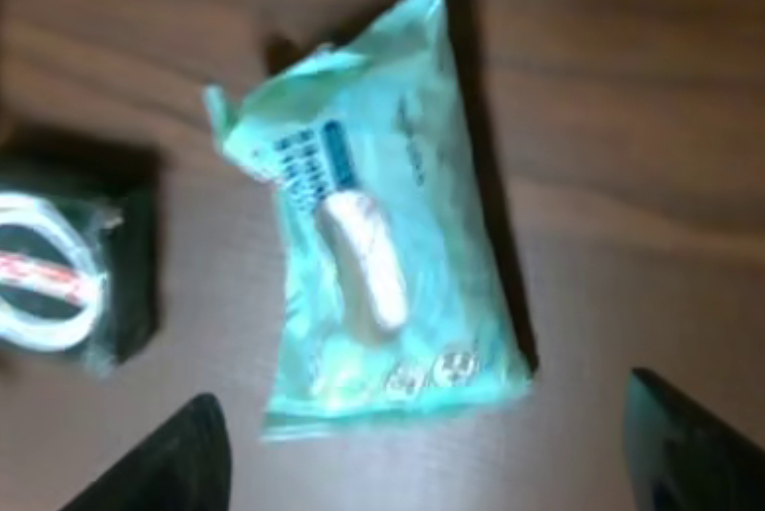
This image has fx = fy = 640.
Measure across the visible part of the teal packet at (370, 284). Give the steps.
Physical size: about 10.8 cm
Opposite edges: (317, 51), (401, 419)
Size in the image = sqrt((401 - 317)^2 + (419 - 51)^2) = 377 px
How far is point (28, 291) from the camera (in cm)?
21.1
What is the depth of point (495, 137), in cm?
18.6
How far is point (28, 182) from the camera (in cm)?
20.1
